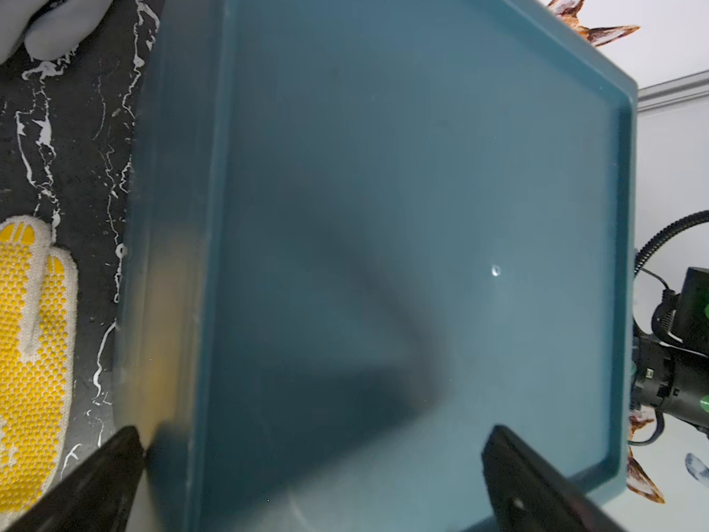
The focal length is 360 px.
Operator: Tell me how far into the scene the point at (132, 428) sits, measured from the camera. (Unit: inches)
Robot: 3.4 in
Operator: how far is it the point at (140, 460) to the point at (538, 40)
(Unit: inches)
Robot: 7.1 in
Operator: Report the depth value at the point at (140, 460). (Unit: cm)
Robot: 8.6 cm
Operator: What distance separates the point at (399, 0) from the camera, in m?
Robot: 0.101 m
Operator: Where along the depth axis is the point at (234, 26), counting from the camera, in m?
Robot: 0.072 m
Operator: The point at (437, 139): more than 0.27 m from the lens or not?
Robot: no
